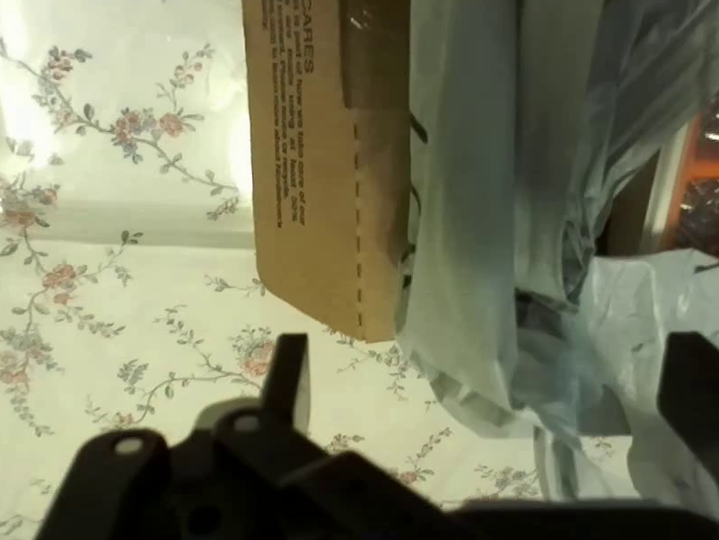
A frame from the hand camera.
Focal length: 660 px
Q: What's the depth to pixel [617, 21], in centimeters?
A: 20.1 centimeters.
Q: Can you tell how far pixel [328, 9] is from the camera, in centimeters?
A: 26.9 centimeters.
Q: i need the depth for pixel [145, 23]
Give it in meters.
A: 0.383 meters.
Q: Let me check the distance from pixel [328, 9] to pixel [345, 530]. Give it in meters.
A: 0.232 meters.
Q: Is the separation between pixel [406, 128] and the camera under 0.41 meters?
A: Yes.
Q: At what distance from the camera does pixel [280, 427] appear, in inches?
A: 4.5 inches.
